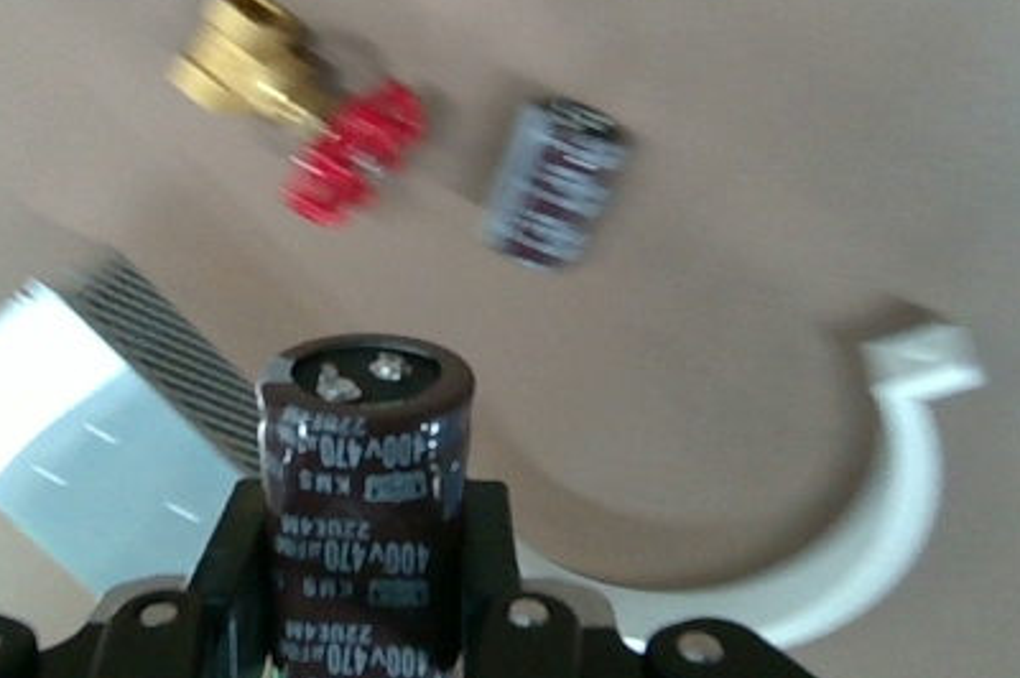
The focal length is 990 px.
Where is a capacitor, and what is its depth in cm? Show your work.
Position in the image: (365, 414)
Opposite edges: (271, 565), (457, 565)
Apparent span = 457 - 271 = 186 px
Physical span ~ 2.5 cm
Depth = focal length * physical span / apparent span = 990 * 2.5 / 186 = 13.3 cm
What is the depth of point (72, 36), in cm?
33.3
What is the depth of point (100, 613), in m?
0.123
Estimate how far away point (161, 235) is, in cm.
35.9
